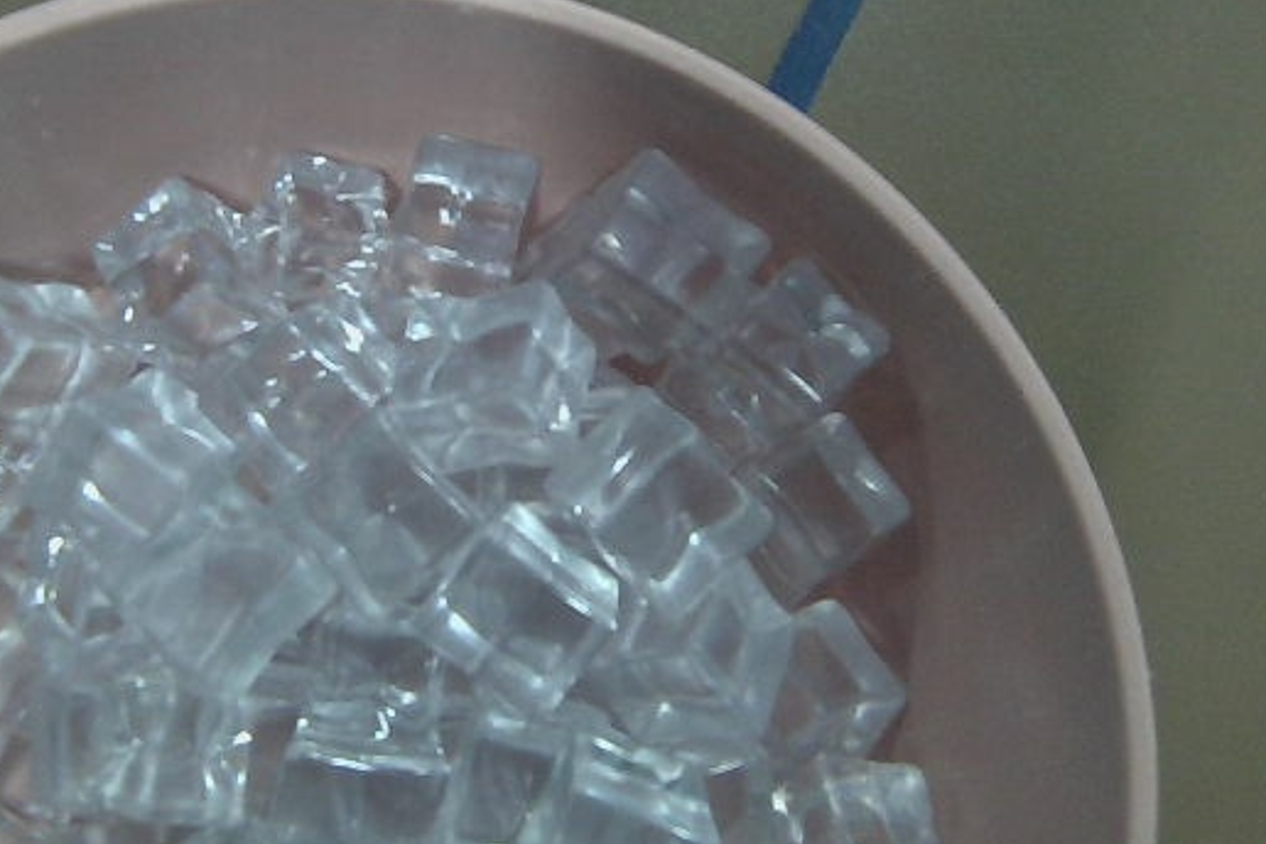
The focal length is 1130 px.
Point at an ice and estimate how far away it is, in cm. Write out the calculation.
Location: (832, 499)
Opposite edges: (771, 534), (875, 459)
Apparent size = √((875 - 771)² + (534 - 459)²) = 128 px
True size ≈ 2.0 cm
Distance from the camera = focal length × true size / apparent size = 1130 × 2.0 / 128 = 17.7 cm
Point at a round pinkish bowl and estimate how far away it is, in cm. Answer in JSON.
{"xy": [3, 143], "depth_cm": 15.2}
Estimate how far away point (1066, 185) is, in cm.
23.7
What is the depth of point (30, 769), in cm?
18.5
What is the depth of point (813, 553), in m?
0.18
